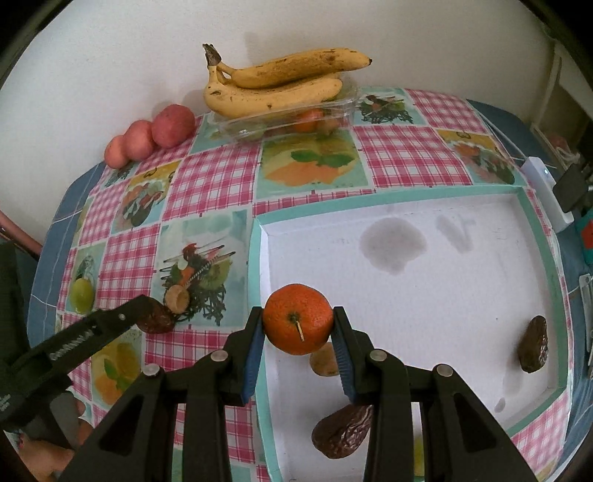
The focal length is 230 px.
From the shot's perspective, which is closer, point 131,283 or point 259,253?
point 259,253

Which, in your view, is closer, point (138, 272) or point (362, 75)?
point (138, 272)

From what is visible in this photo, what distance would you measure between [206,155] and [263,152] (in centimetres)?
8.8

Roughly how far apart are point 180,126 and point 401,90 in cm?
36.2

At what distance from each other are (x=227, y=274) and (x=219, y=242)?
1.35 inches

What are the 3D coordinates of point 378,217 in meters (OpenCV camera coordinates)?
(0.071, -0.032, 0.185)

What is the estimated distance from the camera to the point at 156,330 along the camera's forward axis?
169 mm

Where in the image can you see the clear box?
(281,118)

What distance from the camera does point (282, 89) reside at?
0.687 ft

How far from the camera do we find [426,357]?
0.447 feet

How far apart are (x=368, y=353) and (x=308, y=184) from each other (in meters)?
0.172

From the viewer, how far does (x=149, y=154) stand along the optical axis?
31.1cm

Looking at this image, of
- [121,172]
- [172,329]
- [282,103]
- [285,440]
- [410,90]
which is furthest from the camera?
[121,172]

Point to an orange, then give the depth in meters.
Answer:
(298,322), 0.098 meters

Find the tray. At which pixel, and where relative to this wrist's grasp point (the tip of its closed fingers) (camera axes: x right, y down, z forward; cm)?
(389, 194), offset (7.2, -8.3, 3.4)

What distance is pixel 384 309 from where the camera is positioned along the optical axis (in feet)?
0.514

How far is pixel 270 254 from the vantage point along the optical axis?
189mm

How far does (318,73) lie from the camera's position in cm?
20.8

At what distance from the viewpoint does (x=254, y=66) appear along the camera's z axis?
200 mm

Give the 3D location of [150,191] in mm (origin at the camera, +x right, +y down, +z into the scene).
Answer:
(-202, -88, 263)
